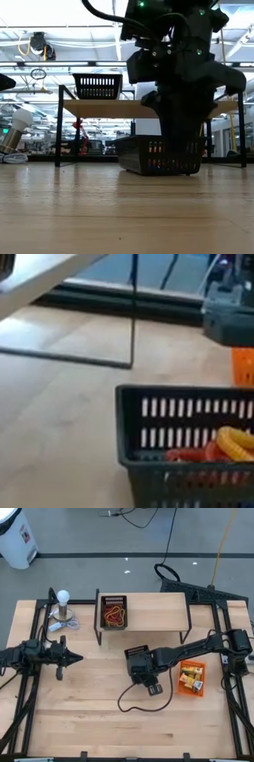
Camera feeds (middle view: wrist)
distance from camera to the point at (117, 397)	38.1 centimetres
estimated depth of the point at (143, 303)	76.0 centimetres
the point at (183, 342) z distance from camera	66.9 centimetres
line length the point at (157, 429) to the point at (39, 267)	15.3 centimetres
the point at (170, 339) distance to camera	68.0 centimetres
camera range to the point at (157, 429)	40.8 centimetres
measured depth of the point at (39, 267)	31.6 centimetres
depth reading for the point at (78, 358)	59.6 centimetres
